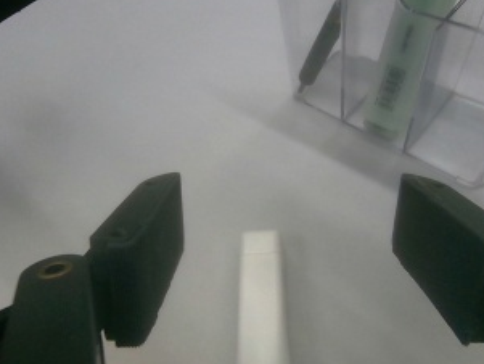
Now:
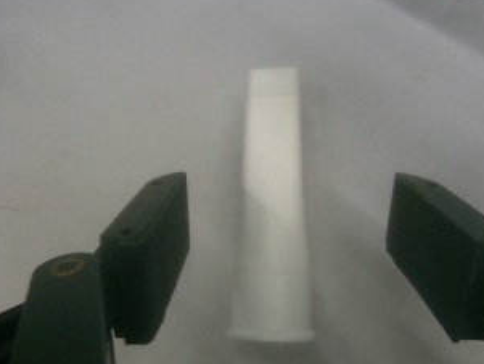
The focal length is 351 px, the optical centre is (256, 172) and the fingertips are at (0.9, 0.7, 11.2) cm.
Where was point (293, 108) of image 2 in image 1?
[275, 262]
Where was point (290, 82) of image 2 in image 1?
[272, 242]
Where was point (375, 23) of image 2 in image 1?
[337, 184]
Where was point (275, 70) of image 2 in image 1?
[261, 232]
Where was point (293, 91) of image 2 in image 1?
[275, 248]
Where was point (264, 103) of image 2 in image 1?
[253, 260]
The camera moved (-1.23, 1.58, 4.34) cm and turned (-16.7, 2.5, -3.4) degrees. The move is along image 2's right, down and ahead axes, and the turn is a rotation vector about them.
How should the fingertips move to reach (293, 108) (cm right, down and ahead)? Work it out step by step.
In image 1: (275, 262)
Lens distortion: small
Without the rotation = (275, 262) rotated by (16.7, -2.5, 3.4) degrees = (257, 158)
Disparity in y = 158 − 108 = 50 px
Pixels from centre = 158 − 172 = -14 px
Depth = (focal length × move down − pixels from centre × move ahead) ÷ disparity = (351 × 1.58 − (-14) × 4.34) ÷ 50 = (554.58 − (-60.76)) ÷ 50 = 615.34 ÷ 50 = 12.3 cm
Right of the camera = (x − centre x) × depth ÷ focal length = (293 − 256) × 12.3 ÷ 351 = 1.3 cm
Down from the camera = (y − centre y) × depth ÷ focal length = (108 − 172) × 12.3 ÷ 351 = -2.2 cm
Offset = (right, down, depth) − fingertips = (1.3, -2.2, 12.3) − (0.9, 0.7, 11.2) = (0.4, -2.9, 1.1) cm
Would closing now pinch that exact spot? no
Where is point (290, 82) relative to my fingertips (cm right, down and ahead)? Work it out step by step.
In image 1: (272, 242)
Lens distortion: small
Without the rotation = (272, 242) rotated by (16.7, -2.5, 3.4) degrees = (255, 139)
Disparity in y = 139 − 82 = 57 px
Pixels from centre = 139 − 172 = -33 px
Depth = (focal length × move down − pixels from centre × move ahead) ÷ disparity = (351 × 1.58 − (-33) × 4.34) ÷ 57 = (554.58 − (-143.22)) ÷ 57 = 697.8 ÷ 57 = 12.2 cm
Right of the camera = (x − centre x) × depth ÷ focal length = (290 − 256) × 12.2 ÷ 351 = 1.2 cm
Down from the camera = (y − centre y) × depth ÷ focal length = (82 − 172) × 12.2 ÷ 351 = -3.1 cm
Offset = (right, down, depth) − fingertips = (1.2, -3.1, 12.2) − (0.9, 0.7, 11.2) = (0.3, -3.8, 1.0) cm
Would closing now pinch that exact spot? no
